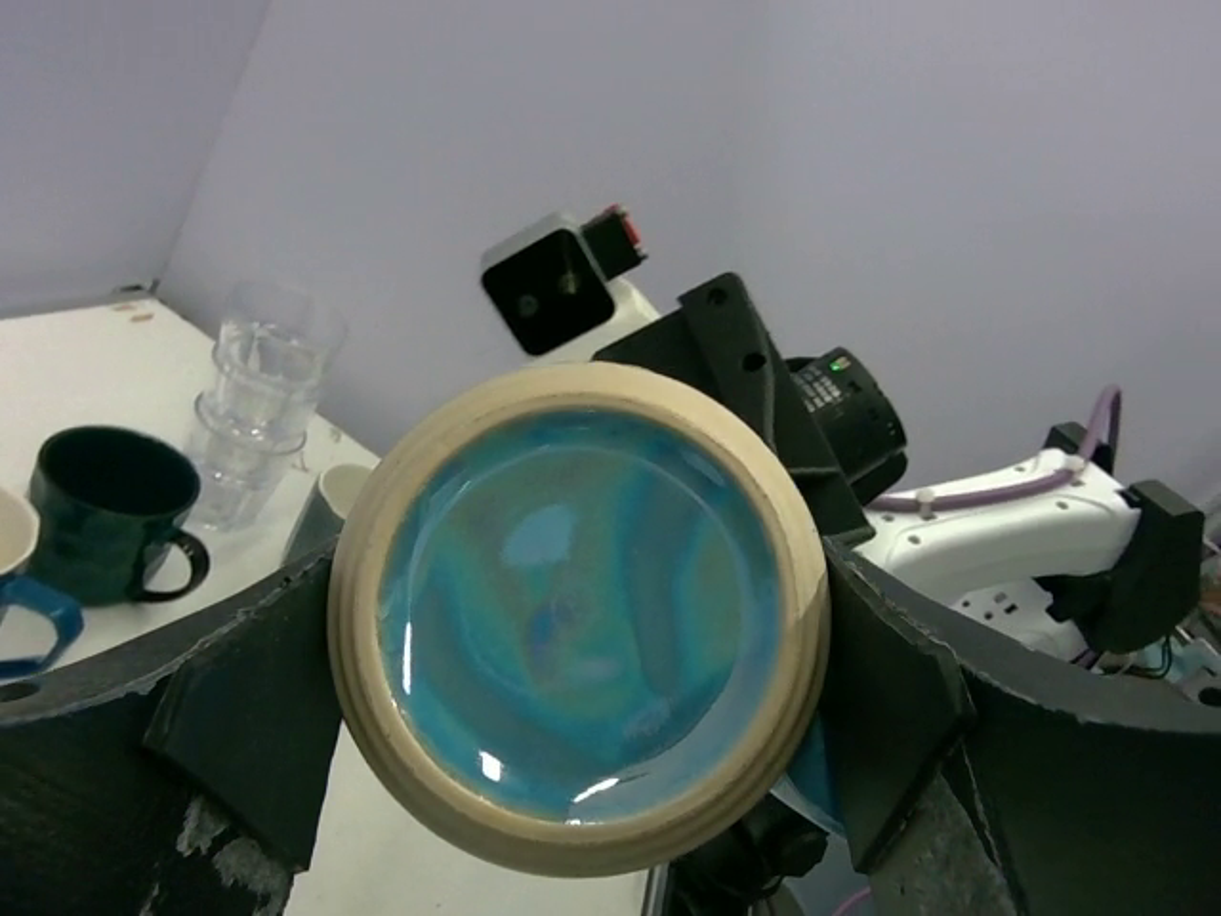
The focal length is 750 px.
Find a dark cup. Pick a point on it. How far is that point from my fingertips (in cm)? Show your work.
Where the fingertips would meet: pixel (581, 587), depth ≈ 14.8 cm
Dark cup: pixel (111, 491), depth ≈ 48.8 cm
Ahead = object depth - fingertip depth = 48.8 - 14.8 = 34.0 cm
Right of the fingertips ≈ -33.1 cm
Down from the fingertips ≈ -0.6 cm
Straight-line distance = √(ahead² + right² + down²) = √(34.0² + (-33.1)² + (-0.6)²) = 47.5 cm
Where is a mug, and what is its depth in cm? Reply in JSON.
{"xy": [27, 592], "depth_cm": 34.5}
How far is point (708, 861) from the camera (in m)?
0.551
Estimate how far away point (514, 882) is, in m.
0.485
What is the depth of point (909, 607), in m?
0.101
